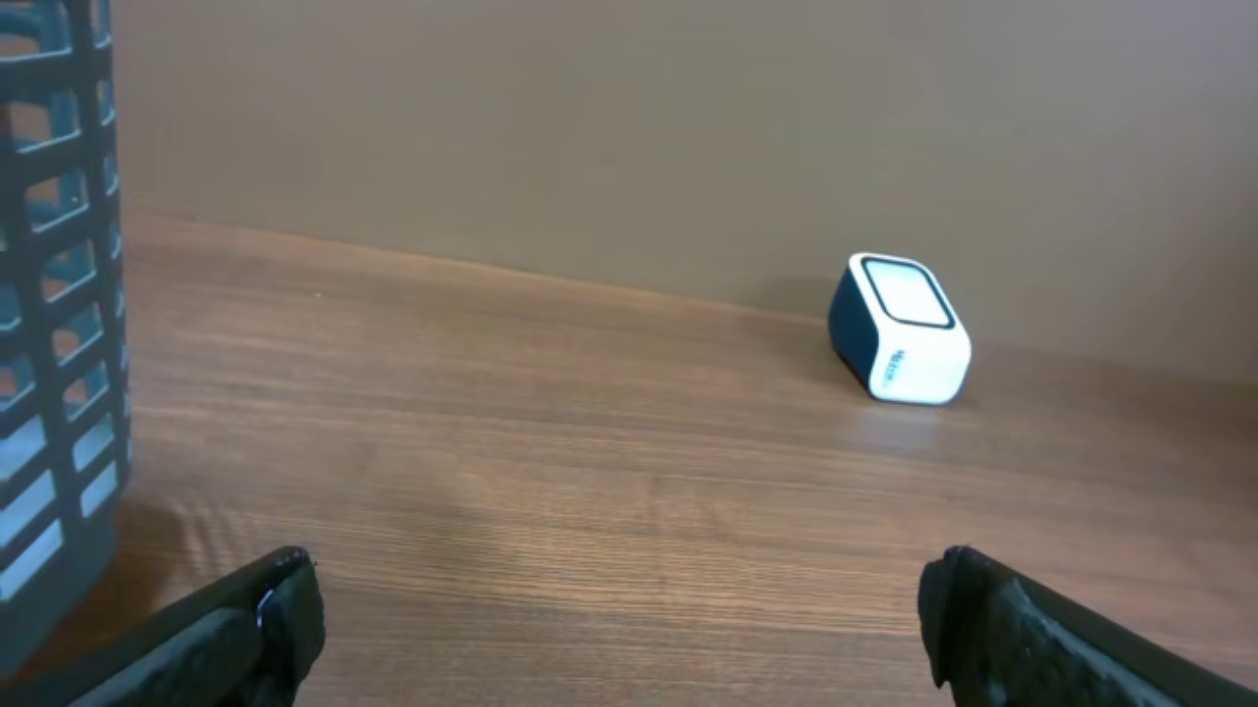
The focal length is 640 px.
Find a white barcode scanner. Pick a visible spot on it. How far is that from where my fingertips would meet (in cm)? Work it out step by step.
Where the fingertips would meet: at (623, 582), depth: about 9.5 cm
White barcode scanner: at (897, 332), depth: about 51.7 cm
Forward = object depth - fingertip depth = 51.7 - 9.5 = 42.2 cm
Right of the fingertips: about 21.8 cm
Down from the fingertips: about -5.3 cm
Total distance = sqrt(forward^2 + right^2 + down^2) = sqrt(42.2^2 + 21.8^2 + (-5.3)^2) = 47.8 cm
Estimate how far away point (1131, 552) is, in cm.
42.2
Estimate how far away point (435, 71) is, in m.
0.53
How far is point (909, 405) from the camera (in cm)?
54.0
